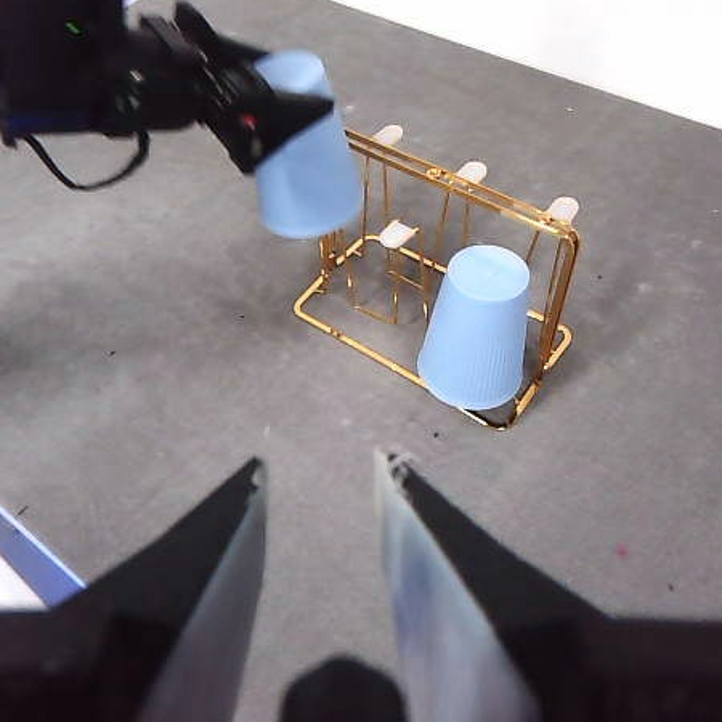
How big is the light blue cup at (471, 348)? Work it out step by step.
Actual span ~ 12.3 cm
Edges: (467, 408), (479, 246)
Span in pixels = sqrt((479 - 467)**2 + (408 - 246)**2) = 162 px
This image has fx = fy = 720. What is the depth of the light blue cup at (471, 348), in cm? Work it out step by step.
Depth = focal length * actual span / span in pixels = 720 * 12.3 / 162 = 54.7 cm
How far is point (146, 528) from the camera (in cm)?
54.2
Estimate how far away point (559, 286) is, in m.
0.518
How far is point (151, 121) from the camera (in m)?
0.402
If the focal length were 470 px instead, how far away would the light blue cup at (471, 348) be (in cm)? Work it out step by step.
Depth = focal length * actual span / span in pixels = 470 * 12.3 / 162 = 35.7 cm
